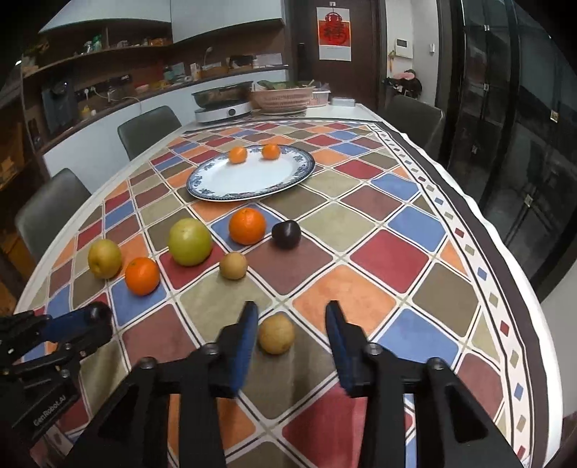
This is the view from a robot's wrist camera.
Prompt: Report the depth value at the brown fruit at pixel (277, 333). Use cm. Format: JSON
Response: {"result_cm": 14.5}

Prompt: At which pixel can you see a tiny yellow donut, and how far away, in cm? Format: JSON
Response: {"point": null, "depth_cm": null}

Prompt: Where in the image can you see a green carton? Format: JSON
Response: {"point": null}

